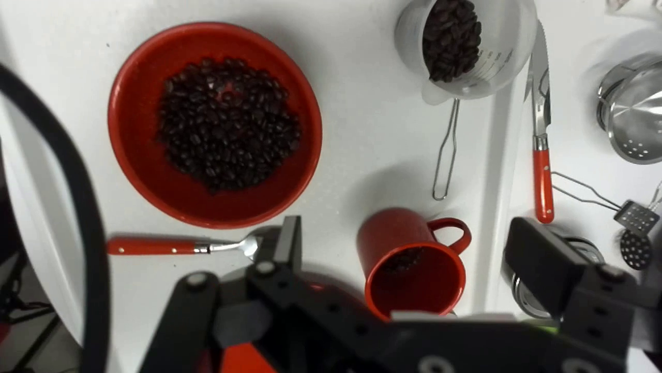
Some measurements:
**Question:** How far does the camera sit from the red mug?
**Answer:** About 0.351 meters.

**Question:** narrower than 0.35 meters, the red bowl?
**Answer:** Yes.

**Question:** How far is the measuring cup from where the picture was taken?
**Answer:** About 0.347 meters.

